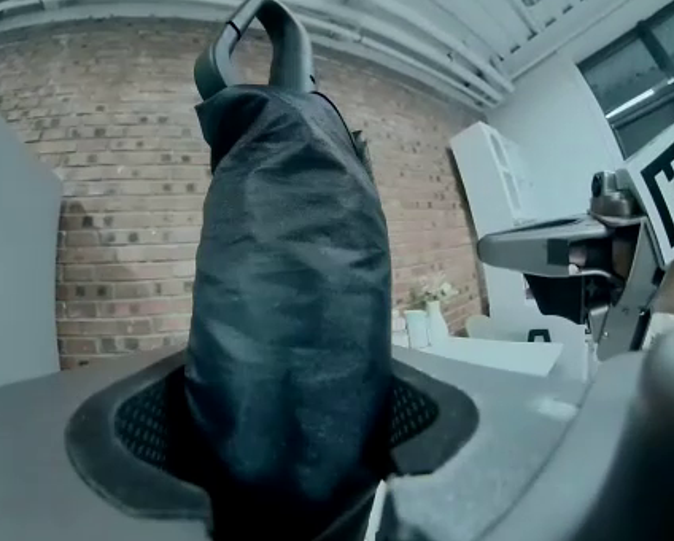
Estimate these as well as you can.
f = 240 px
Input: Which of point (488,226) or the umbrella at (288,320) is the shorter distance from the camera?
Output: The umbrella at (288,320).
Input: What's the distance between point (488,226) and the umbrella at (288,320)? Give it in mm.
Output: 1755 mm.
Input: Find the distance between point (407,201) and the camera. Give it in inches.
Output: 51.5 in.
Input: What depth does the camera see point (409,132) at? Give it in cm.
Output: 142.0 cm.
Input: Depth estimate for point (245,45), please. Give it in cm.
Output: 85.7 cm.
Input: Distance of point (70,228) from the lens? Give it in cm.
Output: 48.6 cm.
